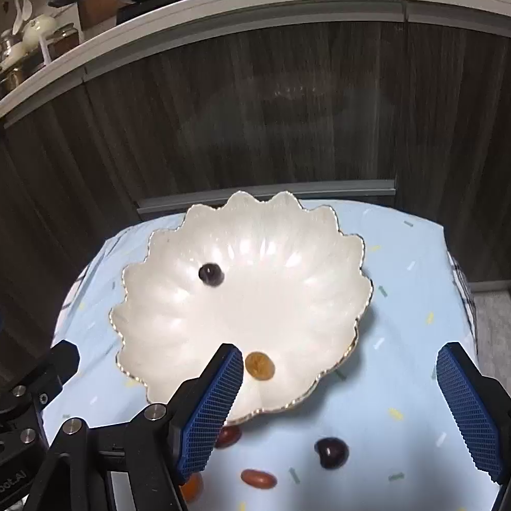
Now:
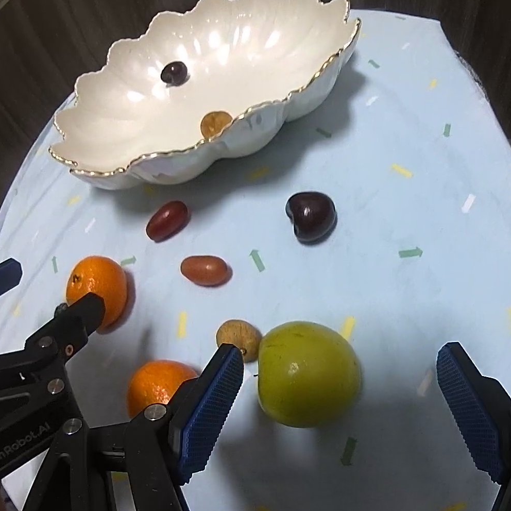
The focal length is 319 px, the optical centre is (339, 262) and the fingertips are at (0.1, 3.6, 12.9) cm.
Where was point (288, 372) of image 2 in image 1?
out of view
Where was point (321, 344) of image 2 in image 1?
out of view
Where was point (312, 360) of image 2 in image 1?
out of view
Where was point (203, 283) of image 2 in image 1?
[257, 487]
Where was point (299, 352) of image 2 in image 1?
out of view
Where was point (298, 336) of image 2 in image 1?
out of view
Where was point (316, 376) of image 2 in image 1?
out of view
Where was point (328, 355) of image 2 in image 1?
out of view
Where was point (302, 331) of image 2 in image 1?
out of view
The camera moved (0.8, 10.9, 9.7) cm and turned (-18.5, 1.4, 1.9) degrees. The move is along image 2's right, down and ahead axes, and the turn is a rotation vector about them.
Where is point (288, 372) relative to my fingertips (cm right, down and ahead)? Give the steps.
In image 1: out of view, so can't triangulate
Depth by eye ≈ 12.0 cm
Right of the camera ≈ -2.0 cm
Down from the camera ≈ 4.4 cm
Offset = (right, down, depth) − fingertips = (-2.0, 4.4, 12.0) − (0.1, 3.6, 12.9) = (-2.1, 0.8, -0.9) cm
Between the fingers? maybe
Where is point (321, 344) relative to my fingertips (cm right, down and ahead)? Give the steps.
In image 1: out of view, so can't triangulate
Depth by eye ≈ 12.6 cm
Right of the camera = (x − centre x) × depth ÷ focal length = (321 − 339) × 12.6 ÷ 319 = -0.7 cm
Down from the camera = (y − centre y) × depth ÷ focal length = (344 − 262) × 12.6 ÷ 319 = 3.2 cm
Offset = (right, down, depth) − fingertips = (-0.7, 3.2, 12.6) − (0.1, 3.6, 12.9) = (-0.8, -0.4, -0.3) cm
Between the fingers? yes
